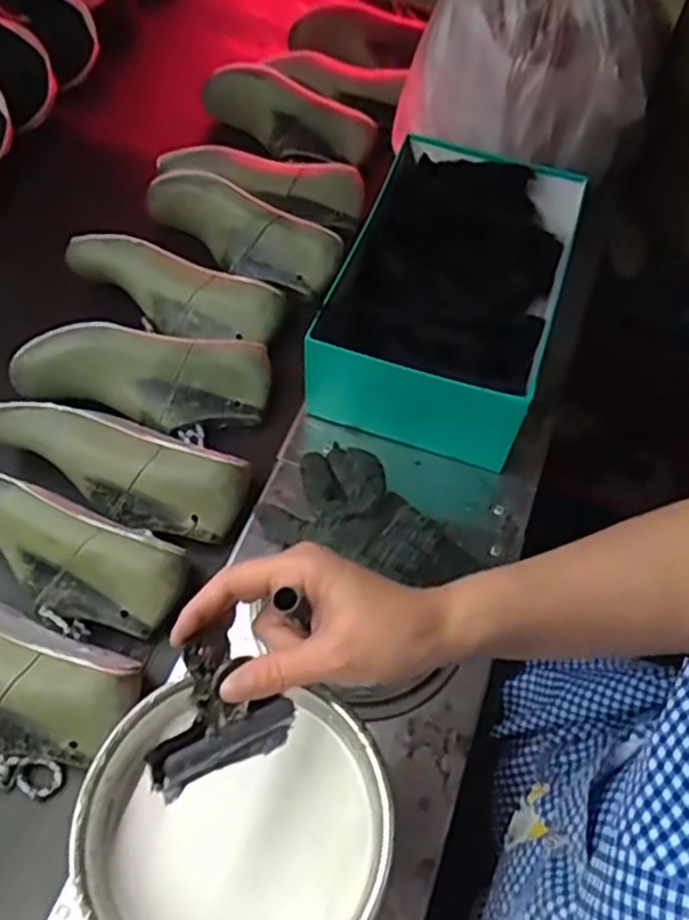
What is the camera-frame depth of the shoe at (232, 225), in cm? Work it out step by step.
Opposite edges: (148, 187), (333, 277)
True size across the line of sight ≈ 22.6 cm
Size in the image = sqrt((333 - 148)^2 + (277 - 187)^2) = 206 px
Focal length ≈ 720 px
Depth = focal length * true size / size in the image = 720 * 22.6 / 206 = 79.0 cm
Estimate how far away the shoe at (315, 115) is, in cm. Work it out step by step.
Opposite edges: (207, 79), (367, 158)
True size across the line of sight ≈ 21.7 cm
Size in the image = sqrt((367 - 207)^2 + (158 - 79)^2) = 178 px
Depth = focal length * true size / size in the image = 720 * 21.7 / 178 = 87.8 cm
